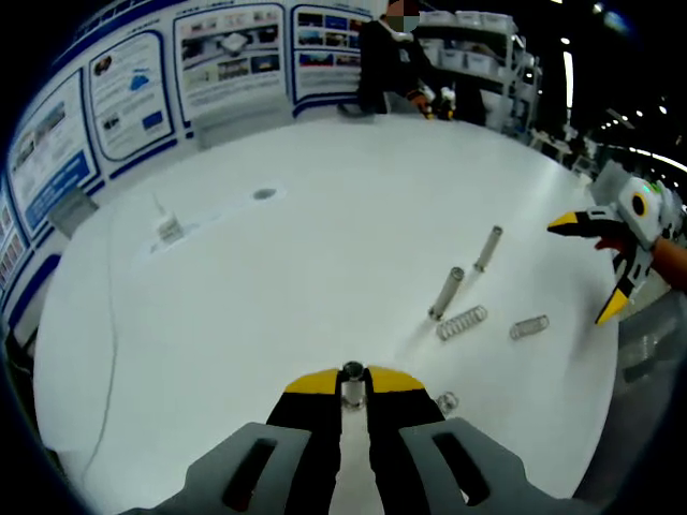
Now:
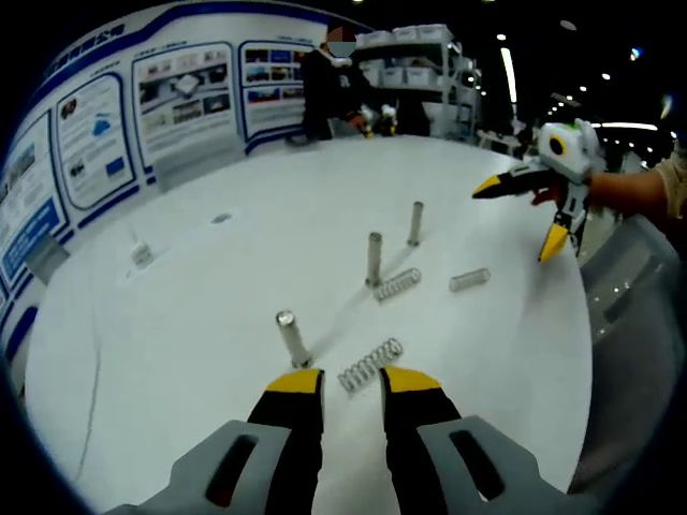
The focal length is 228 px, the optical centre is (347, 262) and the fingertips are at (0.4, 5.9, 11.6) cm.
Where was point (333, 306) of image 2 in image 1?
[392, 338]
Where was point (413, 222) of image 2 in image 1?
[487, 247]
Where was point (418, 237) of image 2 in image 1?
[486, 263]
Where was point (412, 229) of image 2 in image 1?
[483, 253]
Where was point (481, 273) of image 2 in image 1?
[541, 320]
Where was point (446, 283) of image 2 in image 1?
[507, 327]
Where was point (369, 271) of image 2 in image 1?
[438, 304]
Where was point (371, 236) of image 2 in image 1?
[453, 271]
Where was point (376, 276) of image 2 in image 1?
[443, 309]
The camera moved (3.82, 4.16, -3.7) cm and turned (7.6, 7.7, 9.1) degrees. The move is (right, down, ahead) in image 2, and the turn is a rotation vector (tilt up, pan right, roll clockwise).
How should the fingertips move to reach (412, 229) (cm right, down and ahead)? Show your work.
Same point in image 1: (483, 253)
Lens distortion: large, but it has little effect on this depth
Corrected for the turn = (483, 253) rotated by (-7.6, -7.7, -9.1) degrees = (444, 265)
Disparity in y = 265 - 229 = 36 px
Pixels from centre = 265 - 262 = 3 px
Depth = (focal length * move down - pixels from centre * move ahead) / disparity = (228 * 4.16 - 3 * (-3.7)) / 36 = (948.48 - (-11.1)) / 36 = 959.58 / 36 = 26.7 cm
Right of the camera: about 7.9 cm
Down from the camera: about -4.1 cm
From the fingertips = (right, down, depth) - fingertips = (7.9, -4.1, 26.7) - (0.4, 5.9, 11.6) = (7.5, -10.0, 15.1) cm
If I closed now, would that point be between the fingertips? no
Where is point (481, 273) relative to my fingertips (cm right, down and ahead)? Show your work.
Same point in image 1: (541, 320)
Lens distortion: too large to triangulate
Depth by eye: about 22.4 cm
Right of the camera: about 15.1 cm
Down from the camera: about 1.1 cm
From the fingertips = (right, down, depth) - fingertips = (15.1, 1.1, 22.4) - (0.4, 5.9, 11.6) = (14.7, -4.8, 10.8) cm
If I closed now, would that point be between the fingertips? no
